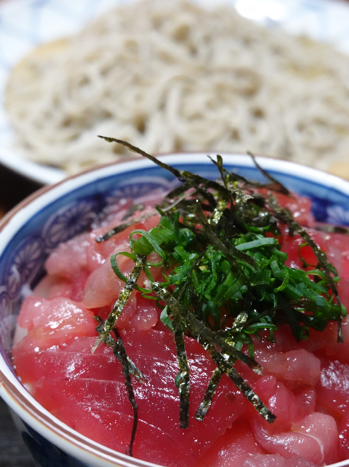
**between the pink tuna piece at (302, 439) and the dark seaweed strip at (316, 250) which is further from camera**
the dark seaweed strip

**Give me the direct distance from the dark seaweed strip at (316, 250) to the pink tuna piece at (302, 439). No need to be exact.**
6 centimeters

